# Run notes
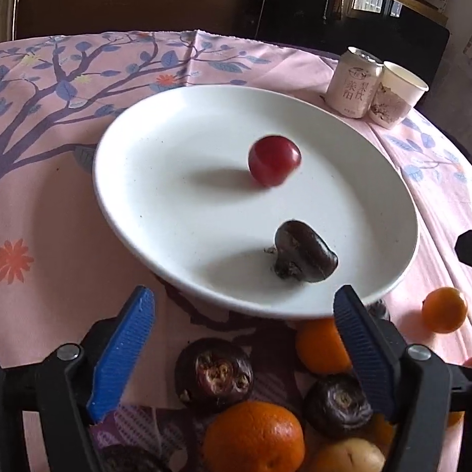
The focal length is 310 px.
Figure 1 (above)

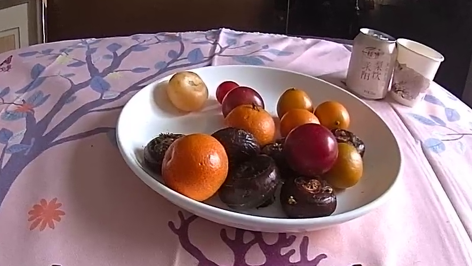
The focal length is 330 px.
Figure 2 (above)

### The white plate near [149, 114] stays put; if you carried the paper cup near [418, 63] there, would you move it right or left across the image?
Left.

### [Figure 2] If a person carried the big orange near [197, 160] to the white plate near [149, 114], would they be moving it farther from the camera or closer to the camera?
Farther.

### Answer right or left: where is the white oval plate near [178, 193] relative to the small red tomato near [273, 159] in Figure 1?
Left.

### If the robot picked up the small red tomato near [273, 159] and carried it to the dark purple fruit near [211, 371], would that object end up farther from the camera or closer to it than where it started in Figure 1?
Closer.

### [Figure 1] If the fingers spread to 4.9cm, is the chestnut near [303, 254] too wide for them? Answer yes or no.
No.

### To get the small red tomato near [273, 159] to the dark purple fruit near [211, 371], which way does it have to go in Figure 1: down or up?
Down.

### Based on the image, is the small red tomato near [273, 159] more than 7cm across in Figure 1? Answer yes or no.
No.

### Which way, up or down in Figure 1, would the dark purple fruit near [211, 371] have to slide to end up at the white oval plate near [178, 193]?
Up.

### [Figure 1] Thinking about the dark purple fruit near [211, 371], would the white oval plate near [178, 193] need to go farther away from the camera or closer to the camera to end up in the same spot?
Closer.

